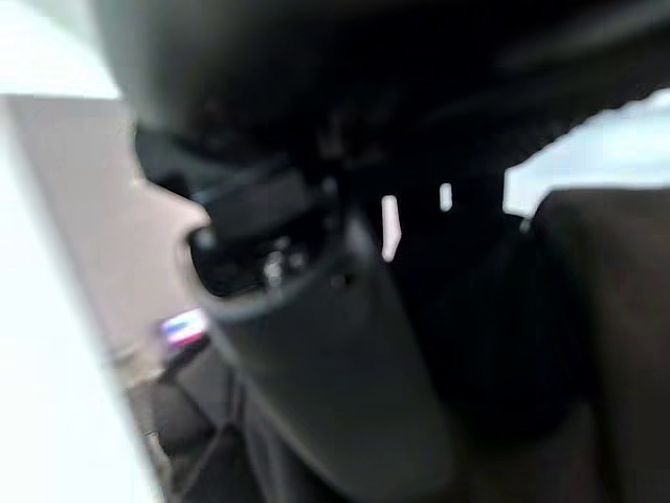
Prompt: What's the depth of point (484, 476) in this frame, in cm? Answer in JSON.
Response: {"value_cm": 8.9}

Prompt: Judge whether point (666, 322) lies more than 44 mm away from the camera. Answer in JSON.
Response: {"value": true}

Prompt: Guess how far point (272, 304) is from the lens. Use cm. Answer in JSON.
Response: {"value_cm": 6.9}

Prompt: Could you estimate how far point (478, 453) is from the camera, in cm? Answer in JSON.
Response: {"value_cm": 9.2}

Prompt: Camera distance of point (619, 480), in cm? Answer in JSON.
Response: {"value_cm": 8.8}

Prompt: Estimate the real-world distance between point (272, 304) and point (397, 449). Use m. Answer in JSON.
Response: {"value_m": 0.047}

